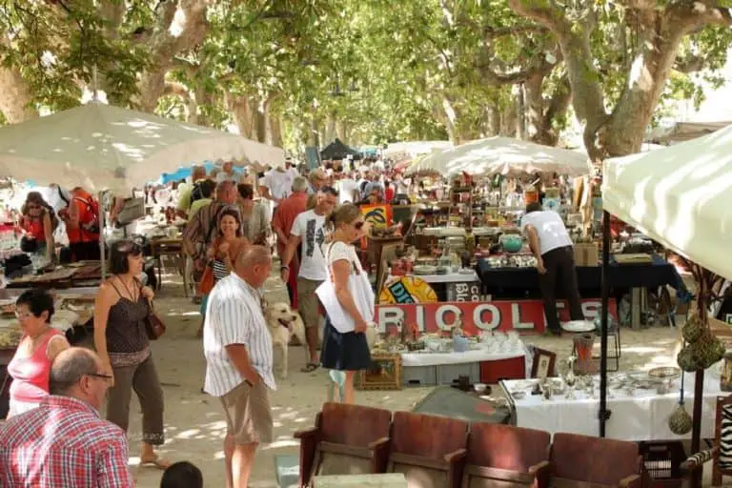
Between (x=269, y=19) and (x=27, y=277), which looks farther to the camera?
(x=269, y=19)

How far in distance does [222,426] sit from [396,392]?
5.57 ft

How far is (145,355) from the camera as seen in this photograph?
239 inches

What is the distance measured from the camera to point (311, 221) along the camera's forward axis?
29.4ft

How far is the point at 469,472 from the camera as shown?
16.4ft

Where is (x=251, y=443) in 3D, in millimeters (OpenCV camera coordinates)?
(-655, 1139, 5355)

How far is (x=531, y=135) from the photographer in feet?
78.1

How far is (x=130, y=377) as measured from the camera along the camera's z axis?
6031mm

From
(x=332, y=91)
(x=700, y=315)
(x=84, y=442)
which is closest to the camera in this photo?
(x=84, y=442)

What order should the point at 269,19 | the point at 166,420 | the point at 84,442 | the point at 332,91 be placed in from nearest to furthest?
the point at 84,442 → the point at 166,420 → the point at 269,19 → the point at 332,91

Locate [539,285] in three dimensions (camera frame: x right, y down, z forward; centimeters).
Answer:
(200, 48, 1081)

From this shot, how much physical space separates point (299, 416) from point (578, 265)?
15.9 feet

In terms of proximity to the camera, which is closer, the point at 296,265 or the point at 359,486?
the point at 359,486

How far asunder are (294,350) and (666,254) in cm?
603

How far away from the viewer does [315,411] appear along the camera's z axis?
794cm

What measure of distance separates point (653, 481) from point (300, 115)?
39.0 m

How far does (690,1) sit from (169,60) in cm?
729

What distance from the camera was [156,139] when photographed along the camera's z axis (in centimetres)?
739

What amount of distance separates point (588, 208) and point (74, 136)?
11750mm

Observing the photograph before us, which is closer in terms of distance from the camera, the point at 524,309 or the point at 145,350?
the point at 145,350

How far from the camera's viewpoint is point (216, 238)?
8.81 meters

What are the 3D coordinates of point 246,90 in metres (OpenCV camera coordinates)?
(-3.01, -3.87, 23.61)

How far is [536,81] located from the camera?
2281cm
